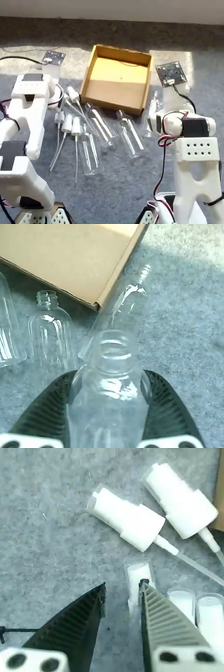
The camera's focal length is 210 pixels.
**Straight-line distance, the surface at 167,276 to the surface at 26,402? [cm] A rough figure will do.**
20 cm

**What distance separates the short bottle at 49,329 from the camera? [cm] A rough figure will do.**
22 cm

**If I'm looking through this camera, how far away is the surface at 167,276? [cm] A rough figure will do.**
23 cm

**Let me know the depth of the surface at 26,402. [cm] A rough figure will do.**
22 cm

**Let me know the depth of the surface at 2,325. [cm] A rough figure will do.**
22 cm

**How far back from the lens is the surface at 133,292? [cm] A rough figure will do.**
23 cm

